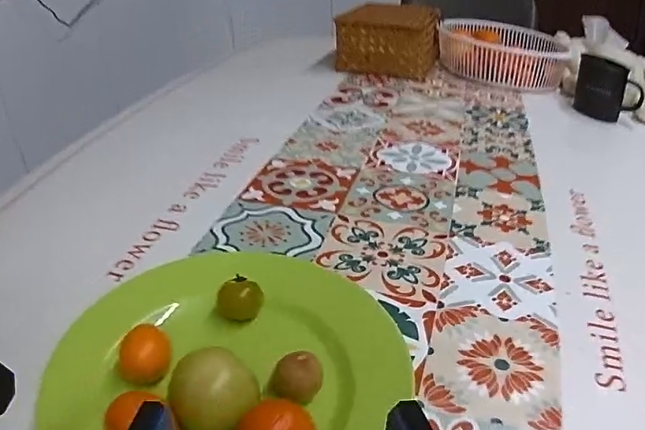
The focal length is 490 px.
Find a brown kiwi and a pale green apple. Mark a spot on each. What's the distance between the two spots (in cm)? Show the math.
Brown kiwi: at (296, 377), depth ≈ 25.4 cm
Pale green apple: at (214, 392), depth ≈ 23.4 cm
Gap in the image plane ≈ 4.1 cm
Depth gap = 25.4 − 23.4 = 2.0 cm
Straight-line distance = √(gap in the image plane² + depth gap²) = √(4.1² + 2.0²) = 4.6 cm
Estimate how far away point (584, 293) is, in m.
0.33
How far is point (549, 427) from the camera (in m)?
0.24
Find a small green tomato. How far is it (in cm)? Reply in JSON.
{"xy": [240, 299], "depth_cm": 30.9}
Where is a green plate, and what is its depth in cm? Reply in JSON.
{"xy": [350, 336], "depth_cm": 29.2}
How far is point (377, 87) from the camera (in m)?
0.70
